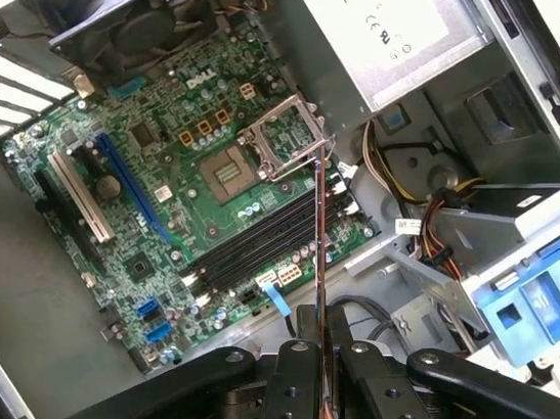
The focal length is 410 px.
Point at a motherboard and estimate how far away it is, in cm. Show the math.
Location: (172, 183)
Opposite edges: (72, 260), (320, 122)
Span in the image = sqrt((320 - 72)^2 + (260 - 122)^2) = 284 px
Physical span: about 24.7 cm
Distance from the camera = focal length * physical span / span in the image = 410 * 24.7 / 284 = 35.7 cm
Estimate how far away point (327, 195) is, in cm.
35.7
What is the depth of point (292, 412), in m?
0.079
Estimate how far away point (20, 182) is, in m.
0.350
